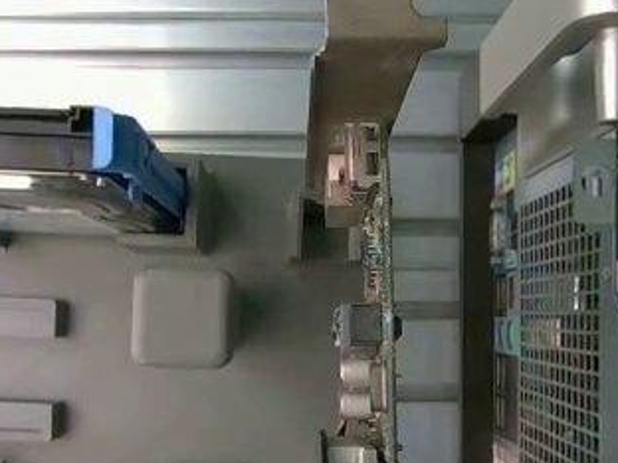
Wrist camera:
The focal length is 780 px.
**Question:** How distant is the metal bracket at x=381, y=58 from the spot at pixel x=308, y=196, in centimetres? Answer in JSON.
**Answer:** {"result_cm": 18.9}

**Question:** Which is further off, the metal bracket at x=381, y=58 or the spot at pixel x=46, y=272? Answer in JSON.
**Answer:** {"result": "spot at pixel x=46, y=272"}

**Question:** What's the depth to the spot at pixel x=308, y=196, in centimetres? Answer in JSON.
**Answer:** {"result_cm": 33.1}

